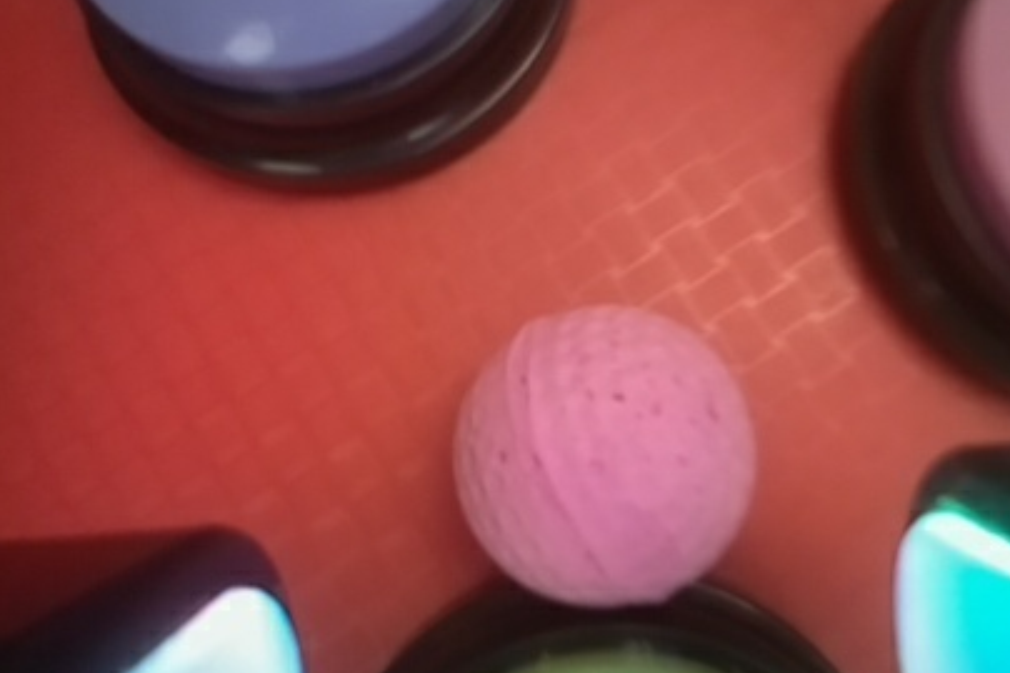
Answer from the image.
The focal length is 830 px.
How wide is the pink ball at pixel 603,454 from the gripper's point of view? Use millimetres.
39 mm
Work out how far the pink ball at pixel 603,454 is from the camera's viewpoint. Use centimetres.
10.0 cm
